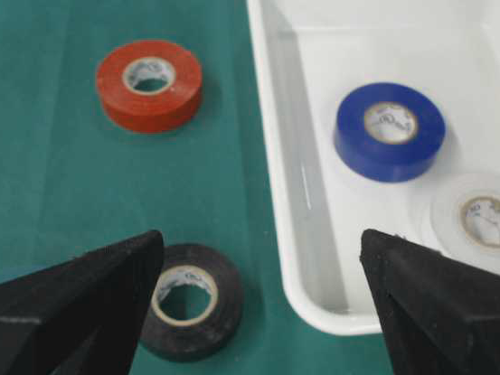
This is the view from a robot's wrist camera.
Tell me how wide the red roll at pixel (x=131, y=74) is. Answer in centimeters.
7

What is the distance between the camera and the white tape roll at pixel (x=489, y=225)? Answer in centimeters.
36

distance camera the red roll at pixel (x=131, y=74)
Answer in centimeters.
41

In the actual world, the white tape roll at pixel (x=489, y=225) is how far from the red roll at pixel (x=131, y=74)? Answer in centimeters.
26

